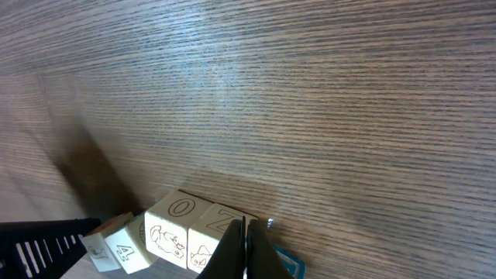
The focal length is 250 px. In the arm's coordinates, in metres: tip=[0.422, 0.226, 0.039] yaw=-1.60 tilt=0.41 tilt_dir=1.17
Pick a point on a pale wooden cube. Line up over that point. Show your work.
Pale wooden cube: pixel (171, 216)
Going straight down, the gripper lands at: (278, 179)
Gap right in the image: about -0.054 m
Gap up in the image: about -0.023 m
Image right, in the arm's axes = (cos(yaw), sin(yaw)) = (cos(-1.60), sin(-1.60)) = (-0.029, -1.000)
Image up, in the arm's axes = (-sin(yaw), cos(yaw)) = (1.000, -0.029)
Move = gap right * image right + gap up * image up = -0.054 * (-0.029, -1.000) + (-0.023) * (1.000, -0.029) = (-0.021, 0.055) m
New position = tip + move = (0.422, 0.226) + (-0.021, 0.055) = (0.401, 0.281) m
Length of the move = sqrt((-0.021)^2 + 0.055^2) = 0.059 m
Lined up before the move (within 0.02 m)? 0.059 >= 0.02, so no
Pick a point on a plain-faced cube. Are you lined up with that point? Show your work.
Plain-faced cube: pixel (207, 229)
Going straight down, the gripper lands at: (278, 179)
Gap right in the image: about -0.031 m
Gap up in the image: about -0.024 m
Image right, in the arm's axes = (cos(yaw), sin(yaw)) = (cos(-1.60), sin(-1.60)) = (-0.029, -1.000)
Image up, in the arm's axes = (-sin(yaw), cos(yaw)) = (1.000, -0.029)
Move = gap right * image right + gap up * image up = -0.031 * (-0.029, -1.000) + (-0.024) * (1.000, -0.029) = (-0.023, 0.032) m
New position = tip + move = (0.422, 0.226) + (-0.023, 0.032) = (0.399, 0.258) m
Length of the move = sqrt((-0.023)^2 + 0.032^2) = 0.039 m
Lined up (within 0.02 m)? 0.039 >= 0.02, so no
